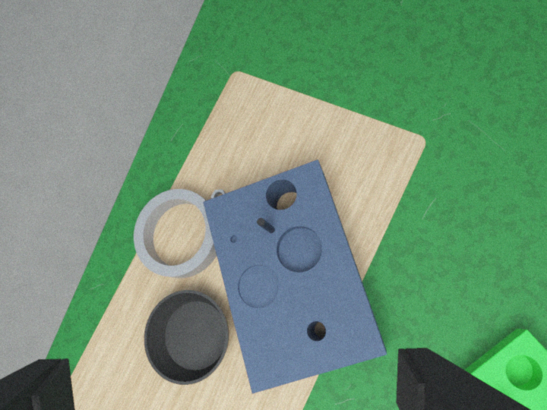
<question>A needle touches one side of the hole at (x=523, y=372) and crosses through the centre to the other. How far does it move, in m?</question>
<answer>approximately 0.029 m</answer>
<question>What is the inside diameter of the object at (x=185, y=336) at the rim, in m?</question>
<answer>approximately 0.088 m</answer>
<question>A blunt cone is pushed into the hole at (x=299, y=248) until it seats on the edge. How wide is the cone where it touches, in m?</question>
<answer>approximately 0.045 m</answer>
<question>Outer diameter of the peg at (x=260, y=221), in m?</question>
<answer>approximately 0.007 m</answer>
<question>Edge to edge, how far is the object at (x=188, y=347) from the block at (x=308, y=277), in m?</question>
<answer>approximately 0.014 m</answer>
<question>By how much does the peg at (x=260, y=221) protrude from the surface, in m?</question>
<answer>approximately 0.040 m</answer>
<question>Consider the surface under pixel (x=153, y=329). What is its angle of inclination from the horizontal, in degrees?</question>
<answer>approximately 73 deg</answer>
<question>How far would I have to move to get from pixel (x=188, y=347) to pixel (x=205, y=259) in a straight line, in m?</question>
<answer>approximately 0.098 m</answer>
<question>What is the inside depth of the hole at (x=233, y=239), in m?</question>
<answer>approximately 0.005 m</answer>
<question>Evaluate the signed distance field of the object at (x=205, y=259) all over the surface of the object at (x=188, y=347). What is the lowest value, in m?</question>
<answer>approximately 0.018 m</answer>
